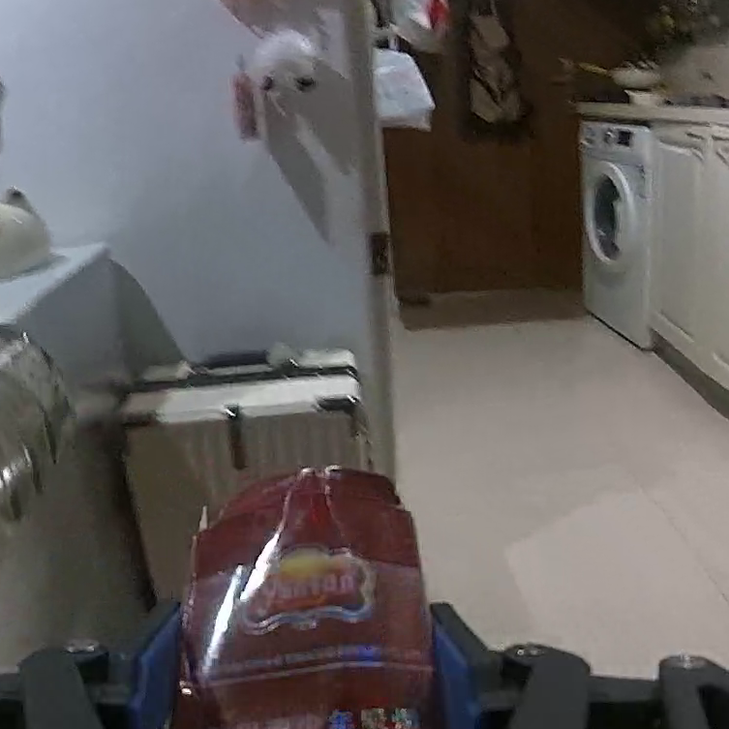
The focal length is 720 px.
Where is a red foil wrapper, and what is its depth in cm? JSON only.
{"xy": [308, 705], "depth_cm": 10.7}
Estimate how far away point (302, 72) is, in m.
0.926
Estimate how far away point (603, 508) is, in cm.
161.2
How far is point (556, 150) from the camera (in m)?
2.919
